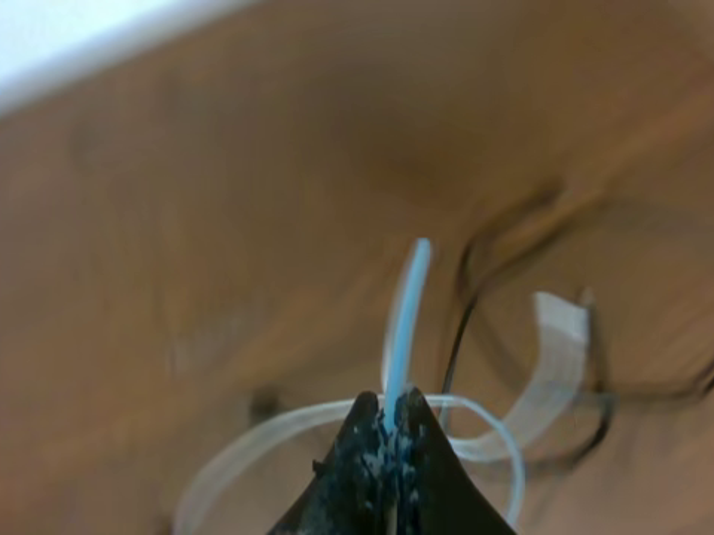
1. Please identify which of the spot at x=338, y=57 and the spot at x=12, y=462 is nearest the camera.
the spot at x=12, y=462
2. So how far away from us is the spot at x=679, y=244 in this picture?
~37.5 cm
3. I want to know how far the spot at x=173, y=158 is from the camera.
~44.6 cm
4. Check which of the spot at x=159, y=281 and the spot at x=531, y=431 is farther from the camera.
the spot at x=159, y=281
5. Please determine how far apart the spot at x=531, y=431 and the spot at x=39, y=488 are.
~37.1 cm
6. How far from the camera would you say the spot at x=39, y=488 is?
~37.3 cm
